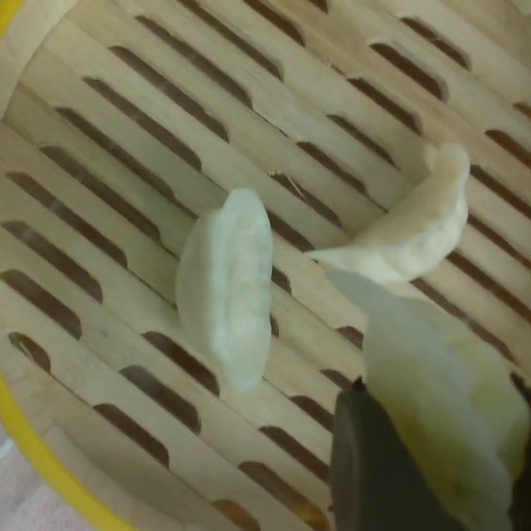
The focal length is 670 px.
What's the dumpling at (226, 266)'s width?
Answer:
3.1 centimeters
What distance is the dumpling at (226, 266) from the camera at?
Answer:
20.3 centimeters
